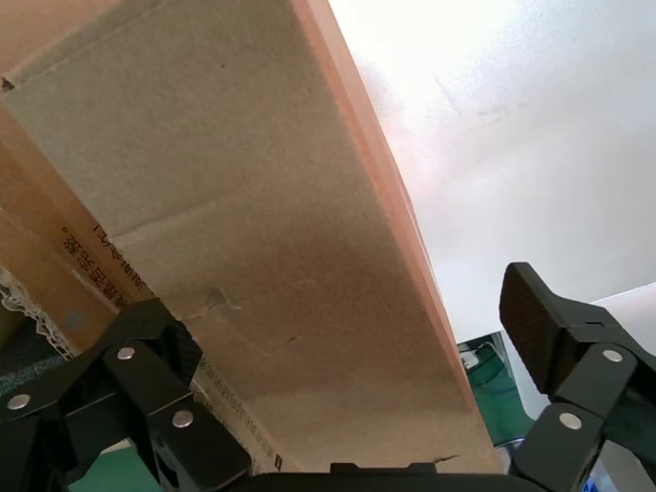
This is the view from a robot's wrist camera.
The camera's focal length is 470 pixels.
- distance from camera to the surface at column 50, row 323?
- That's 0.151 m.
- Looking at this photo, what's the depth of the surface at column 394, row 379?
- Estimated at 0.121 m.
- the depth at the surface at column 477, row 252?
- I'd estimate 0.406 m.
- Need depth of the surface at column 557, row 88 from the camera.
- Around 0.324 m.
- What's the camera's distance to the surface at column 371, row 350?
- It's roughly 0.116 m from the lens.
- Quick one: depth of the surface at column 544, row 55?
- 0.311 m.
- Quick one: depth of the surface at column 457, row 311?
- Depth: 0.448 m.
